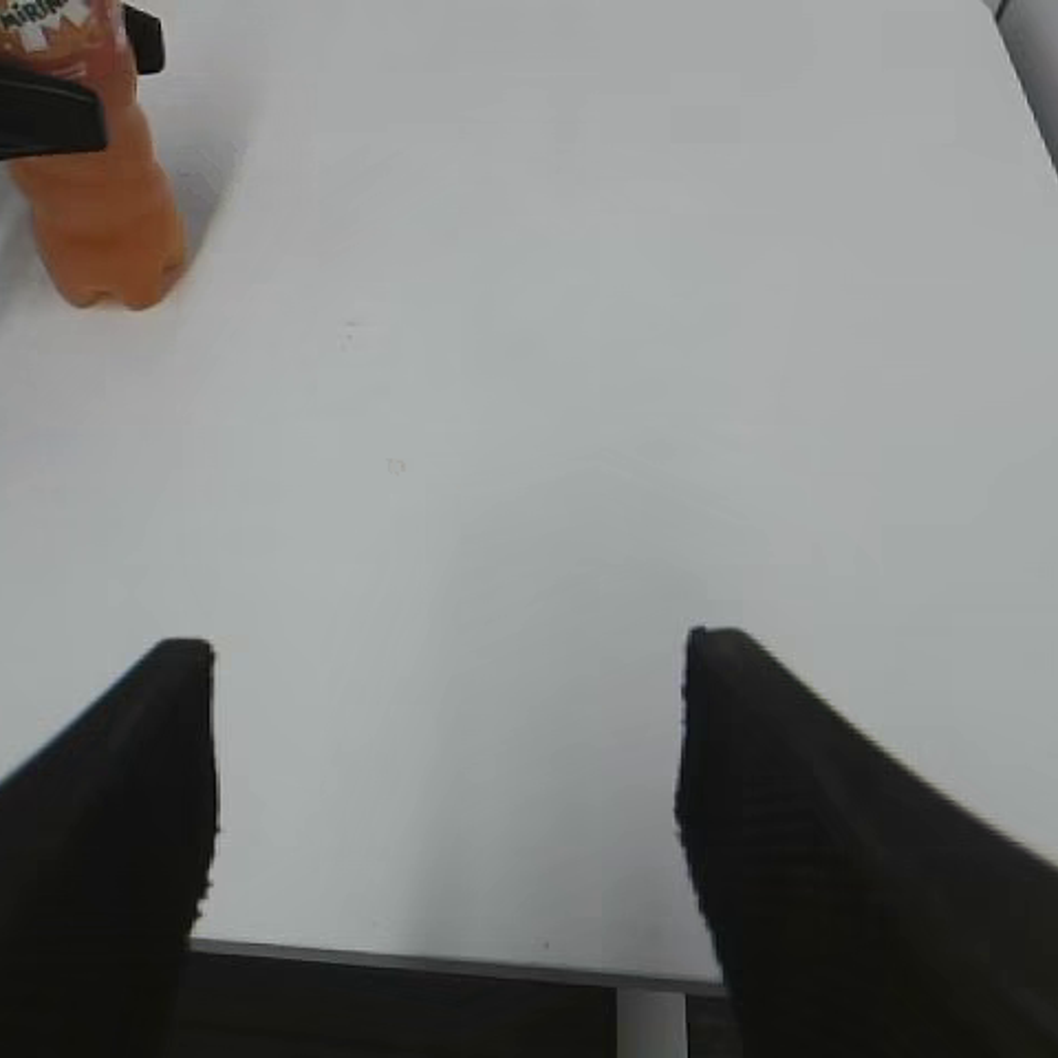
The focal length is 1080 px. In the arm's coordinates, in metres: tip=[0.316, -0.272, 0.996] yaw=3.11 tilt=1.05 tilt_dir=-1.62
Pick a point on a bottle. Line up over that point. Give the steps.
Bottle: pixel (89, 186)
Going straight down, the gripper lands at: (428, 1053)
Error right in the picture ≈ -0.137 m
Error up in the picture ≈ 0.310 m
Picture right, in the arm's axes = (cos(yaw), sin(yaw)) = (cos(3.11), sin(3.11)) = (-1.000, 0.032)
Picture up, in the arm's axes = (-sin(yaw), cos(yaw)) = (-0.032, -1.000)
Move = error right × picture right + error up × picture up = -0.137 × (-1.000, 0.032) + 0.310 × (-0.032, -1.000) = (0.127, -0.314) m
Target = tip + move = (0.316, -0.272) + (0.127, -0.314) = (0.443, -0.586) m
Distance to move = √(0.127² + (-0.314)²) = 0.339 m
Lined up to begin with (within 0.02 m)? 0.339 ≥ 0.02, so no
